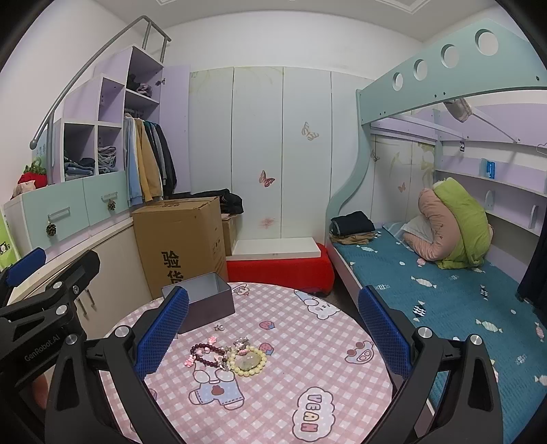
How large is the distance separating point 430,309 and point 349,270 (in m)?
0.571

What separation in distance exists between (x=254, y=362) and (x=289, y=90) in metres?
1.761

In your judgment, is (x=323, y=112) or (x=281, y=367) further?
(x=323, y=112)

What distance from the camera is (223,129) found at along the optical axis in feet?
4.980

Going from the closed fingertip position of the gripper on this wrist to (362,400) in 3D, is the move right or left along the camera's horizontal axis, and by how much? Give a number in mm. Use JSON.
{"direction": "right", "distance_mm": 133}

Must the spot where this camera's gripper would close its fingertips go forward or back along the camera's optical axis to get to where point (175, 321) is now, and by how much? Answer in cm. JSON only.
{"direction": "back", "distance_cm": 3.8}

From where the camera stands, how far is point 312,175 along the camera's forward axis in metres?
1.653

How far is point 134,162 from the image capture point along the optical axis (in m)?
1.024

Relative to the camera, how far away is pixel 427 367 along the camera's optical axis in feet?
0.144

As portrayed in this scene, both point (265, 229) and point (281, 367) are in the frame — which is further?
point (265, 229)

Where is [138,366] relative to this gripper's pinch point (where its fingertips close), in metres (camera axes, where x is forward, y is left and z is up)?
(-0.076, 0.051, -0.014)

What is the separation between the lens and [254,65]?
1356mm

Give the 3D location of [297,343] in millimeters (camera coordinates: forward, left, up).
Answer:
(360, -43, -218)

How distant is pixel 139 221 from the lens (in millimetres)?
976

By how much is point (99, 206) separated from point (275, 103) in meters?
1.425

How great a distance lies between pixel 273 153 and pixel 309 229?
0.706 m

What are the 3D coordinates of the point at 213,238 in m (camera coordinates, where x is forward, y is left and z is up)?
(1.106, 0.330, -0.051)

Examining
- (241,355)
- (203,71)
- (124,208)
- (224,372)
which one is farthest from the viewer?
(203,71)

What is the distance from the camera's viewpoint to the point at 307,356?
1.073 feet

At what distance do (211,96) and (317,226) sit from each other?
1423mm

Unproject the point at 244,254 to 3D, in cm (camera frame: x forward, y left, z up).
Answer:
(150.0, 21.5, -18.1)

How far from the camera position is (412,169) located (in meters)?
1.624

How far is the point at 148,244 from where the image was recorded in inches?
40.11

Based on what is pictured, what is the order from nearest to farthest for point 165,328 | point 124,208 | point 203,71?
1. point 165,328
2. point 124,208
3. point 203,71

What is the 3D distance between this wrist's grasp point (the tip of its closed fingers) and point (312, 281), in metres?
1.465

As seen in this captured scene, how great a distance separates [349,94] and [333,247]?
129.5 centimetres
